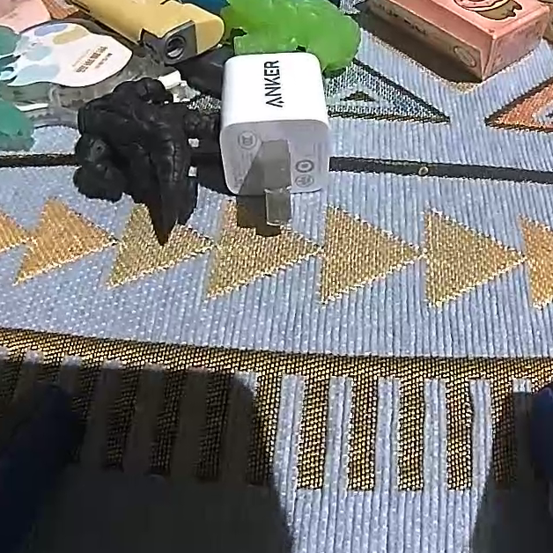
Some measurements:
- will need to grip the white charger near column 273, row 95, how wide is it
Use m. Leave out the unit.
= 0.026
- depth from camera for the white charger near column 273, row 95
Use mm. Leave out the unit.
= 130
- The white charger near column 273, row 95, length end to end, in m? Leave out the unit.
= 0.045
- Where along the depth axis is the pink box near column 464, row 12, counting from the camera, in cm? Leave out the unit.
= 16.7
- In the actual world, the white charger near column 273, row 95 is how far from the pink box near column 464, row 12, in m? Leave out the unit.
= 0.083
